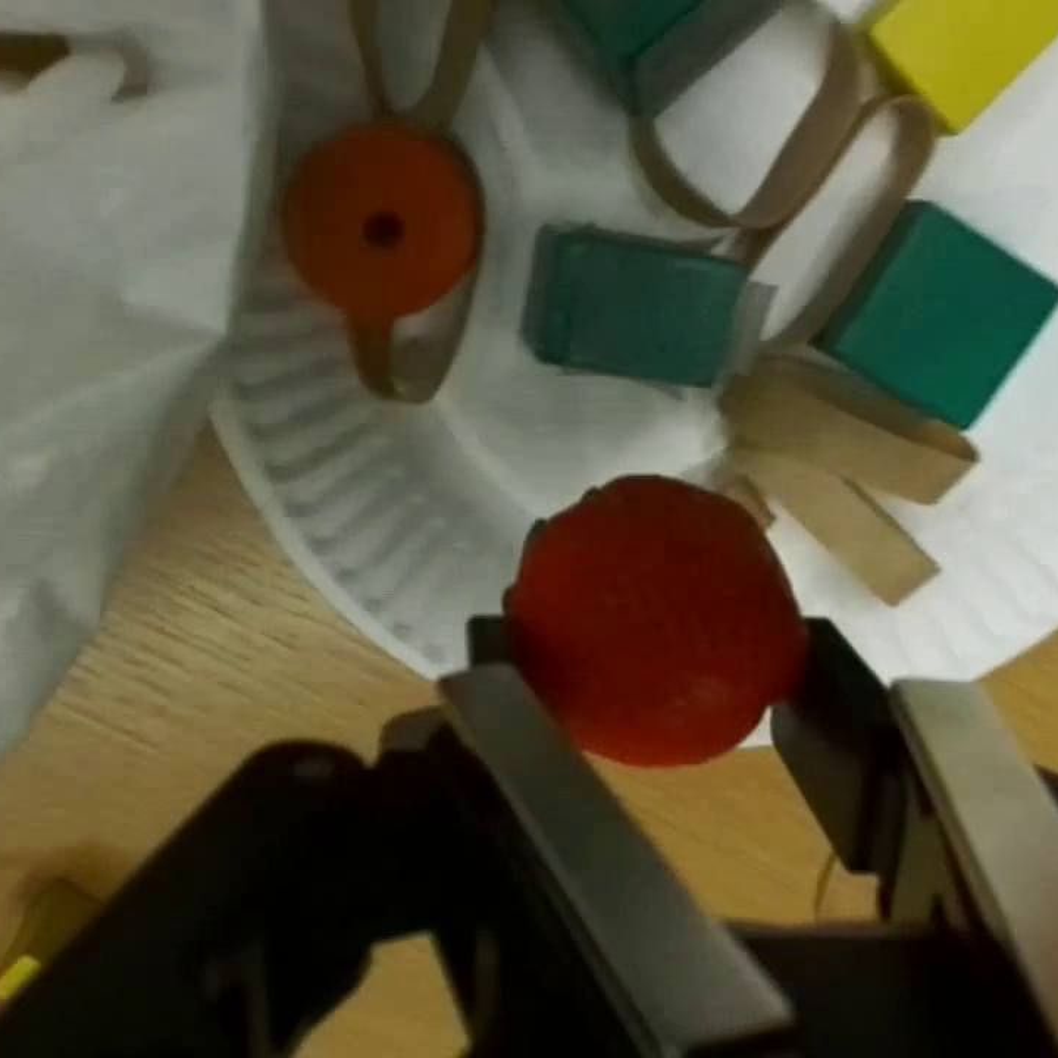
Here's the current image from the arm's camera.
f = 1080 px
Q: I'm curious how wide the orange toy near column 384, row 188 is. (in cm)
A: 3.7 cm
